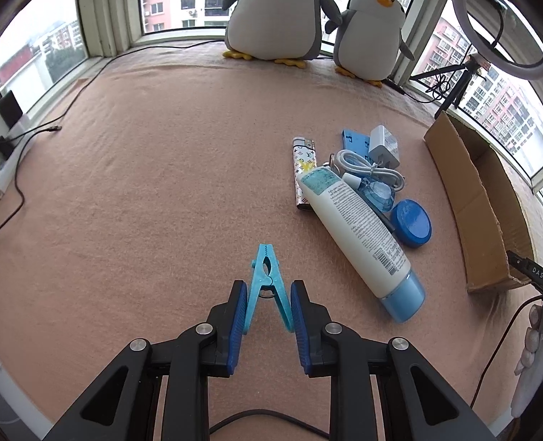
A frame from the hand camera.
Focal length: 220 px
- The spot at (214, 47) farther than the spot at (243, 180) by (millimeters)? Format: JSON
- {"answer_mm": 156}
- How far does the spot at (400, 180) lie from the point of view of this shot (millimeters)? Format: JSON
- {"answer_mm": 192}
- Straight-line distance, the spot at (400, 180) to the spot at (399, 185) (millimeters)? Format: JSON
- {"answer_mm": 6}
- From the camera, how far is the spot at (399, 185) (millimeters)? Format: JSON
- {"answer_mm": 196}
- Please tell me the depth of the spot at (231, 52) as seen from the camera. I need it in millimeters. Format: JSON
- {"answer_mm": 312}
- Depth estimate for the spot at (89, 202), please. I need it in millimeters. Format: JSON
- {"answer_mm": 159}
